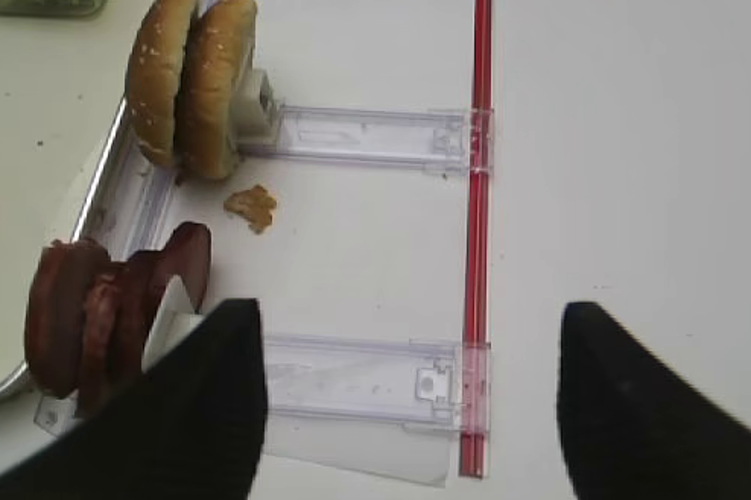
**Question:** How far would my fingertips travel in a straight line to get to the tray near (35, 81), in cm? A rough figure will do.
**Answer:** 37 cm

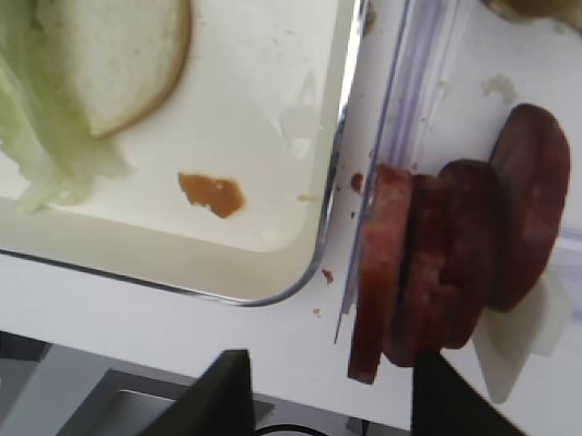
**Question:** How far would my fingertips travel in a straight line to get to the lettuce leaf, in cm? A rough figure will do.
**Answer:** 13 cm

